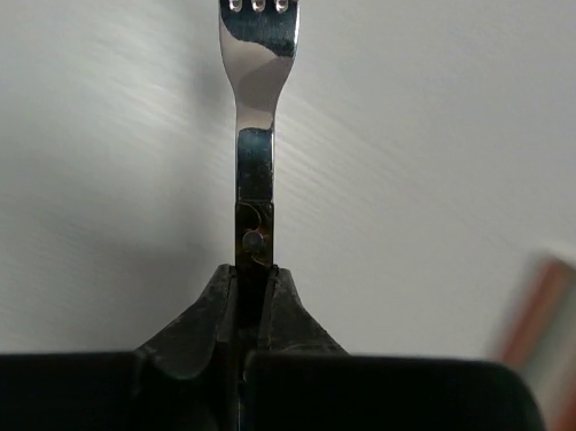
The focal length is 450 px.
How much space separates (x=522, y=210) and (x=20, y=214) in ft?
0.837

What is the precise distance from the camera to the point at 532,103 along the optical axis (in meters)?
0.248

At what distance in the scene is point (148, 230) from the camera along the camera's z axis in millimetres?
202

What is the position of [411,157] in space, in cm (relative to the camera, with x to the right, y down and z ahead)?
(6.3, -2.9, 23.2)

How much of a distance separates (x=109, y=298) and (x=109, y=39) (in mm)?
113

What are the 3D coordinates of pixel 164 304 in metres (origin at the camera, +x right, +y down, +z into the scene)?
(-0.058, 0.042, 0.208)

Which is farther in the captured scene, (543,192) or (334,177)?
(543,192)

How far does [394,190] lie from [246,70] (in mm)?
127

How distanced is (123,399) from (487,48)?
25.1cm

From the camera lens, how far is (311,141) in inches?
8.54

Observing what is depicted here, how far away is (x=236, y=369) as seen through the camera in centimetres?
9.6

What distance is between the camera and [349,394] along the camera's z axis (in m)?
0.032

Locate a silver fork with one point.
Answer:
[257, 53]

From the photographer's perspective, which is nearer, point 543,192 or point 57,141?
point 57,141

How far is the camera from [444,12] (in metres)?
0.227

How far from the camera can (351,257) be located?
231 millimetres

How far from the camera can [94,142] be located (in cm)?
19.1

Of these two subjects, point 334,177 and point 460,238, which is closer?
point 334,177
